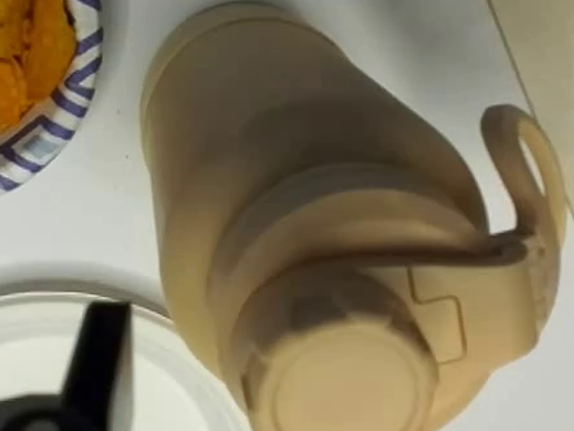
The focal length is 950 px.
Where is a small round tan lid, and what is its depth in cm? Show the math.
Pixel: (332, 358)
Edges: (243, 405), (421, 334)
Size in the image = √((421 - 243)² + (405 - 334)²) = 192 px
Actual size ≈ 3.9 cm
Depth = focal length × actual size / size in the image = 950 × 3.9 / 192 = 19.3 cm
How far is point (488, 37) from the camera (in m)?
0.440
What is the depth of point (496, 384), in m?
0.507
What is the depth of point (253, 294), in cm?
21.2
